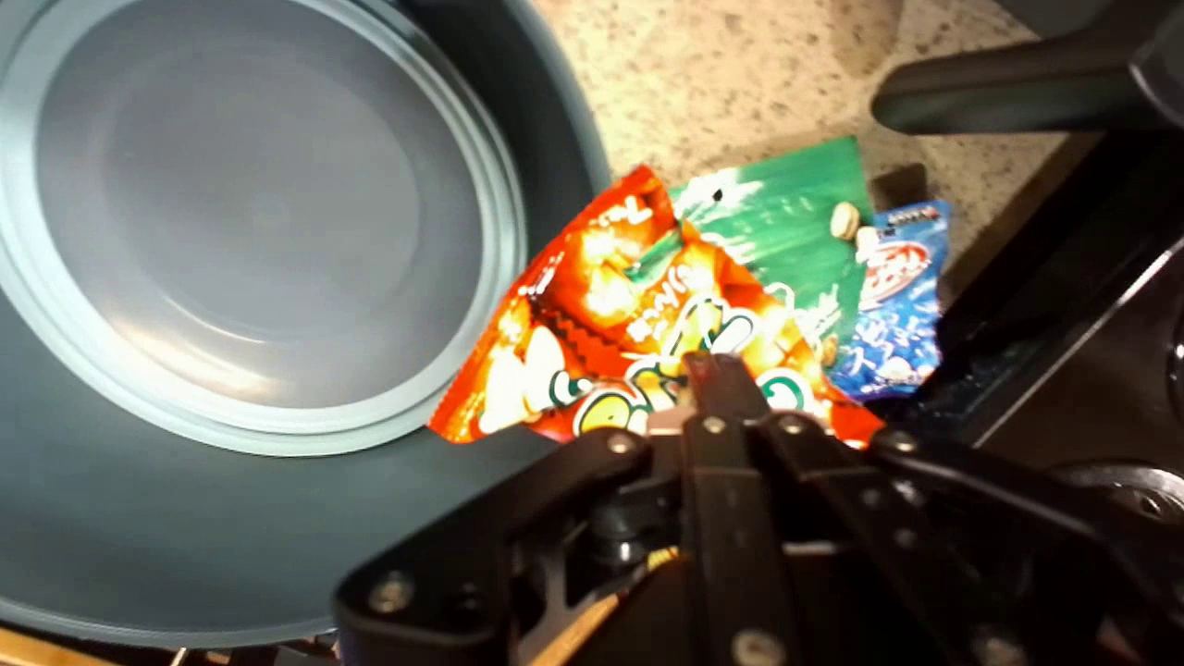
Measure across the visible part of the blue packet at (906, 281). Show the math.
True span ≈ 11.5 cm
Opposite edges: (873, 399), (929, 201)
Span in pixels = √((929 - 873)² + (399 - 201)²) = 206 px
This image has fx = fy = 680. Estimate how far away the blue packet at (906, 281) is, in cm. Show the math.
Distance from the camera = focal length · true span / span in pixels = 680 · 11.5 / 206 = 38.0 cm
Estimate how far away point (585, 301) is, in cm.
16.6
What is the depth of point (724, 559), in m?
0.09
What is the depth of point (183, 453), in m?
0.31
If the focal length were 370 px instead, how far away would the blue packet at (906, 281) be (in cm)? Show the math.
Distance from the camera = focal length · true span / span in pixels = 370 · 11.5 / 206 = 20.7 cm
